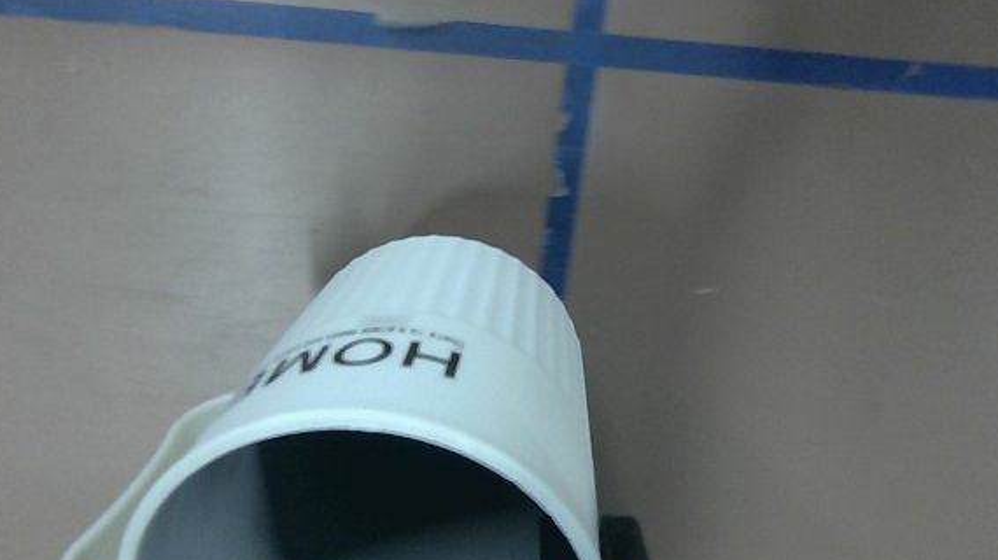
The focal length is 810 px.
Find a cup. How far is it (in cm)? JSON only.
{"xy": [393, 480], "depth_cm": 22.3}
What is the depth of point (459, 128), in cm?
25.4
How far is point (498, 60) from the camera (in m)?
0.248
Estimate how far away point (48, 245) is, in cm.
26.5
